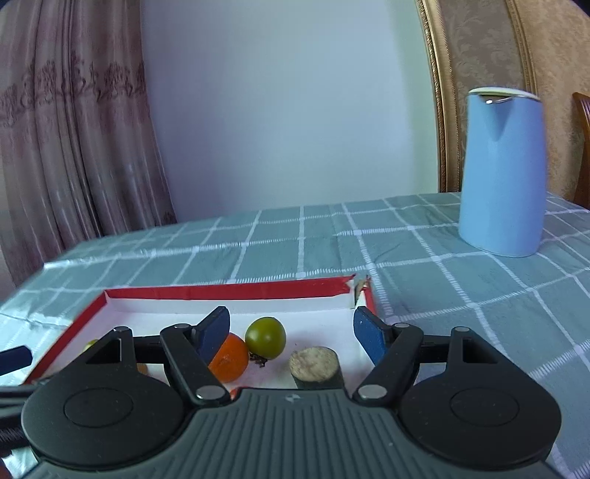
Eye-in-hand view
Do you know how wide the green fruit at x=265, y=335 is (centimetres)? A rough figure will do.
roughly 3 centimetres
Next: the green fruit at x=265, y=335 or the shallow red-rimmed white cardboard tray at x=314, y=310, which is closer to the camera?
the green fruit
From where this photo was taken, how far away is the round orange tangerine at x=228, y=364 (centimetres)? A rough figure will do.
roughly 20 centimetres
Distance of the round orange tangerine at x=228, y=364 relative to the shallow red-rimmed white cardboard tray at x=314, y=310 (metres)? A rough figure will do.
roughly 0.11 metres
